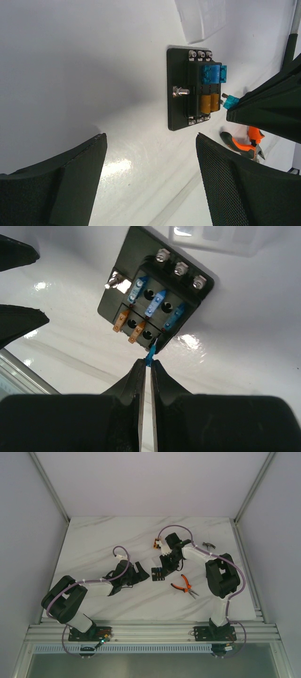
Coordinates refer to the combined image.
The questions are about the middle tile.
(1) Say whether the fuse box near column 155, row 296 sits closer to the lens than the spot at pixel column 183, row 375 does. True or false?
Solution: True.
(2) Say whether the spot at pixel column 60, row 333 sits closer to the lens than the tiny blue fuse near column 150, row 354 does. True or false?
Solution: False.
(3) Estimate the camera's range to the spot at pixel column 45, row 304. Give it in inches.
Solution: Around 8 in.
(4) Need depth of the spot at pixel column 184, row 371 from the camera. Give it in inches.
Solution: Around 7 in.
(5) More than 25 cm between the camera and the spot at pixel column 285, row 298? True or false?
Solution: False.
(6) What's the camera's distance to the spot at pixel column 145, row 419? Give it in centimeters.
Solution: Around 25 cm.
